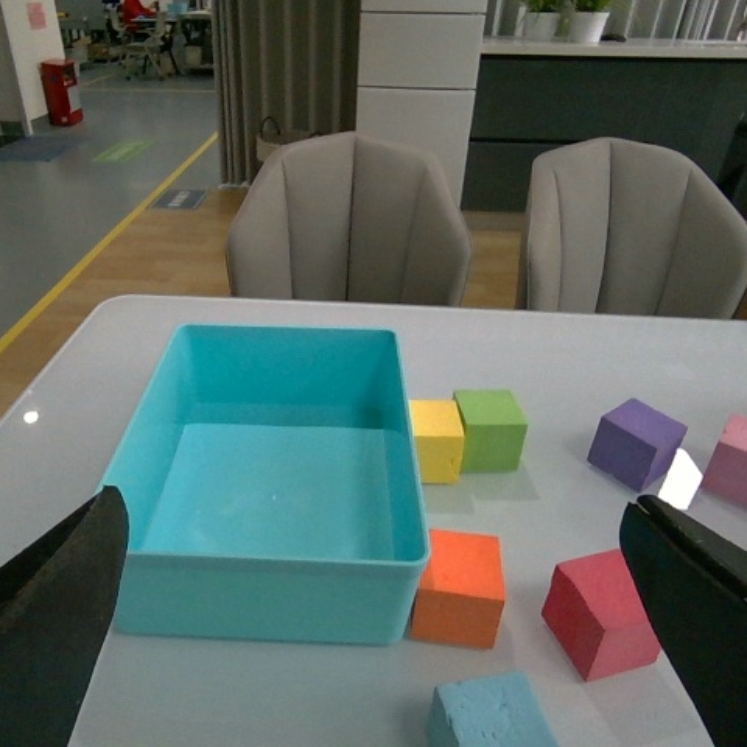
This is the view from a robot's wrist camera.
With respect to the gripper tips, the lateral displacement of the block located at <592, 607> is 17.8 cm right.
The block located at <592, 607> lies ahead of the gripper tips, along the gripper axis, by 20.5 cm.
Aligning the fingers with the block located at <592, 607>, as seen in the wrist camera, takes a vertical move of 26.8 cm down.
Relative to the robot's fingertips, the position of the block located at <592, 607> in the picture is lower.
